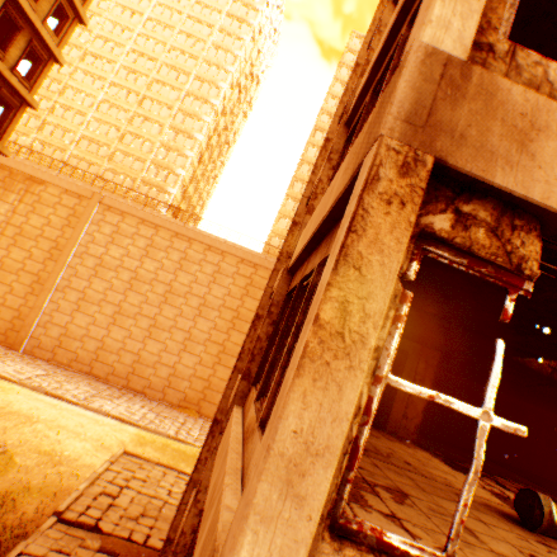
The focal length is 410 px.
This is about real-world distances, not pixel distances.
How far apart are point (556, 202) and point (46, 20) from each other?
26866 millimetres

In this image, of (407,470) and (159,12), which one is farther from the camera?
(159,12)

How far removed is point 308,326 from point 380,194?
785 mm

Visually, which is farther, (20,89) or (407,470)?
(20,89)

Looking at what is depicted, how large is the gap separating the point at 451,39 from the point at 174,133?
61583mm

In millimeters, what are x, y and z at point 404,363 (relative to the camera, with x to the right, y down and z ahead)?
(3796, 2500, 12071)

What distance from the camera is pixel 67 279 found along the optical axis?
45.7m

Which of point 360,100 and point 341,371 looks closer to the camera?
point 341,371

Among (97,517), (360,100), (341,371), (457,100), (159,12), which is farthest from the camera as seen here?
(159,12)

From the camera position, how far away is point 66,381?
39.7 meters

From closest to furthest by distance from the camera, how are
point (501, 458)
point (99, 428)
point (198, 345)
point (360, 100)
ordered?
point (360, 100)
point (501, 458)
point (99, 428)
point (198, 345)

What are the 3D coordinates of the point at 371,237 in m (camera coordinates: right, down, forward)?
(0.48, -0.22, 2.06)

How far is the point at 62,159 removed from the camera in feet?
185

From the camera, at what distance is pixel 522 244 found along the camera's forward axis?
227 cm

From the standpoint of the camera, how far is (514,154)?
2.19m

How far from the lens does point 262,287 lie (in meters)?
47.2

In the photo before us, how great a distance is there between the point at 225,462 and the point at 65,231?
159ft

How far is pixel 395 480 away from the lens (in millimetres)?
5789

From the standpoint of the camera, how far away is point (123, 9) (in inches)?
2374

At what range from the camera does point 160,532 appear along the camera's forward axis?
21.6m

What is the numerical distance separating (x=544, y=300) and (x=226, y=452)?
382cm

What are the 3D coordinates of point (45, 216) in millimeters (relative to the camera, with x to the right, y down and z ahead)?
(-25486, -7056, 46370)

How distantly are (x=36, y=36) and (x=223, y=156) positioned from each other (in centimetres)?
5780
